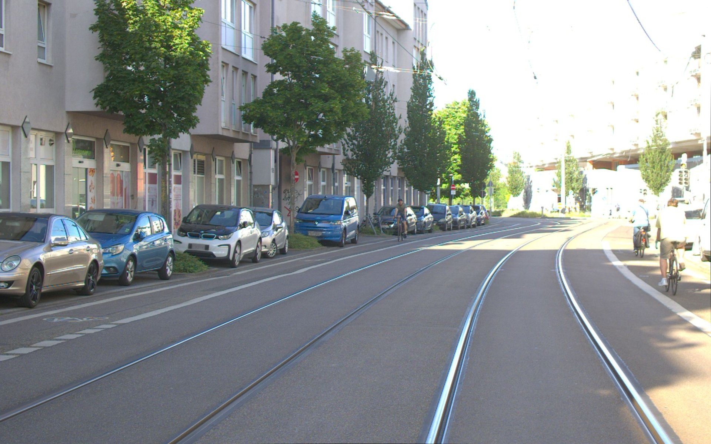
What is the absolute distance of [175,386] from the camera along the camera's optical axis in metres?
10.6

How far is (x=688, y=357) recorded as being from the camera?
1271 cm

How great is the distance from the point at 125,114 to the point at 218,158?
12.1m

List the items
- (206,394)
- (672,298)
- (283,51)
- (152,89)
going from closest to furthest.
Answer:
(206,394) < (672,298) < (152,89) < (283,51)

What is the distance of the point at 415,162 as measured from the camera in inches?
2871

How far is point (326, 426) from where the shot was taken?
28.7ft

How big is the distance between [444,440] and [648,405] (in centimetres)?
233

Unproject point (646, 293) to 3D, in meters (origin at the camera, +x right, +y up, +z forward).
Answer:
(5.05, -1.31, 21.86)

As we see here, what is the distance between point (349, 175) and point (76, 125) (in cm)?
3533

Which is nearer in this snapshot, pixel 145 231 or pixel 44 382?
pixel 44 382

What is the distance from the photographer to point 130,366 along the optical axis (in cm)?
1182

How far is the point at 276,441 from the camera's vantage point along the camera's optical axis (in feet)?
26.6

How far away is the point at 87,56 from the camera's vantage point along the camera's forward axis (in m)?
31.7

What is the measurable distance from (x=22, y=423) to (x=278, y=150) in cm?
4422

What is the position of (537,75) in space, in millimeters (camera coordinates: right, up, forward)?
(5933, 4535, 40790)

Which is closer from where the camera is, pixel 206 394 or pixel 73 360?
pixel 206 394

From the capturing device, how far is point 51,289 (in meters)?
19.7

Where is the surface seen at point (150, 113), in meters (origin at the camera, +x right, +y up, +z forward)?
(-4.85, 2.48, 30.44)

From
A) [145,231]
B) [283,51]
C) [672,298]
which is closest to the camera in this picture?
[672,298]

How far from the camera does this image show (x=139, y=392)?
10292 millimetres

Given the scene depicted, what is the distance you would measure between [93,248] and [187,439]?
14.0 meters

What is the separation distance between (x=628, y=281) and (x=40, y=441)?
18.6 meters

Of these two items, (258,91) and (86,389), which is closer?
(86,389)
